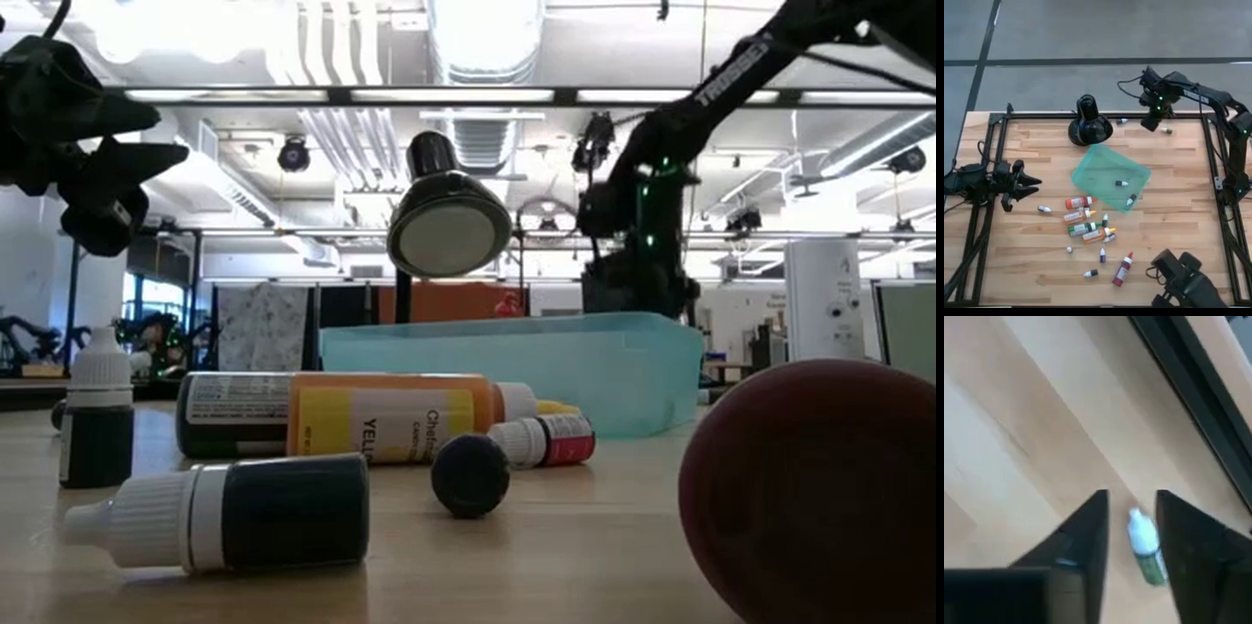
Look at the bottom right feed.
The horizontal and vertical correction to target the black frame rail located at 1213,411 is 4.3 cm right and 2.3 cm up.
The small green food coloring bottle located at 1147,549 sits 9.3 cm from the gripper's fingertips.
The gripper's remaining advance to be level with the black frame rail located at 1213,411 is 5.8 cm.
